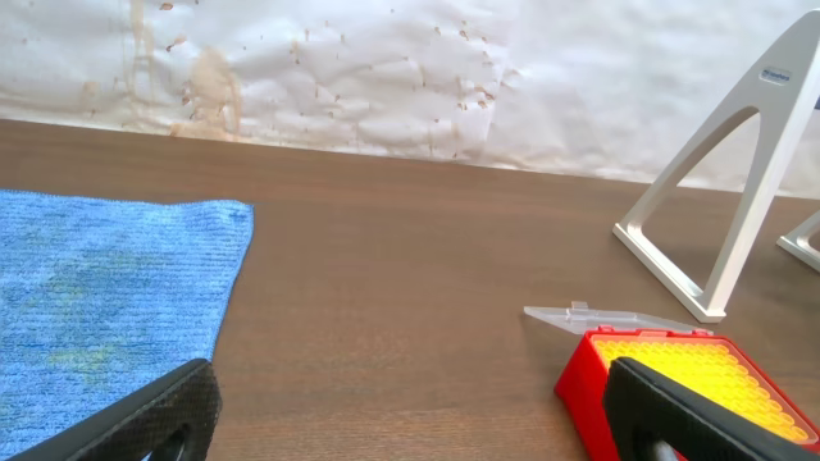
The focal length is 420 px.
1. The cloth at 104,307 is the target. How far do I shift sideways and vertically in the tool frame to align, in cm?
22.7 centimetres left; 10.9 centimetres down
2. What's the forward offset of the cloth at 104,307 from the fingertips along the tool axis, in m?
around 0.158 metres
